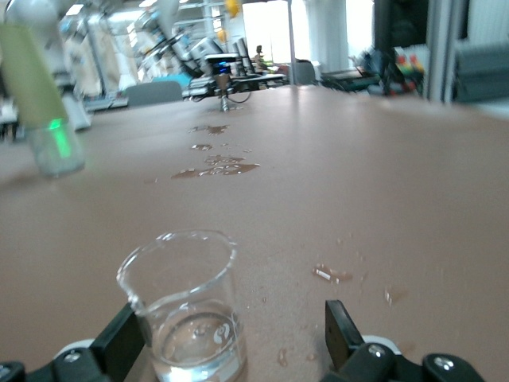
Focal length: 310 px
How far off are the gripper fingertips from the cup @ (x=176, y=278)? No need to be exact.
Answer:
Approx. 49mm
